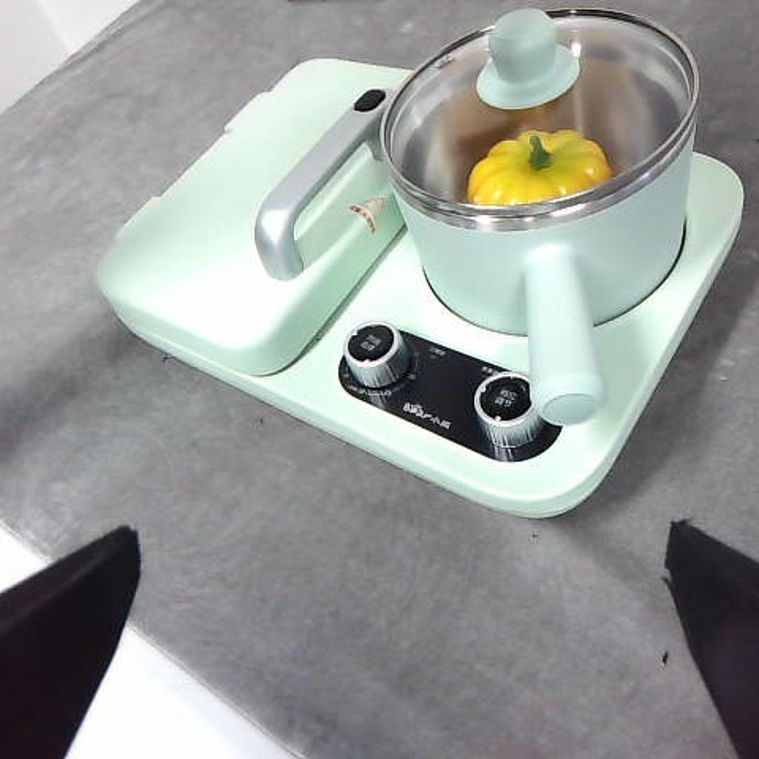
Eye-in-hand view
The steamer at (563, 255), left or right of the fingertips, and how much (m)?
0.08 right
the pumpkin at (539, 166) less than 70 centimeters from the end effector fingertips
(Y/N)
Y
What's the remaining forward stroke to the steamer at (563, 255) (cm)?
23
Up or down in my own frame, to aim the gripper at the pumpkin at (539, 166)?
up
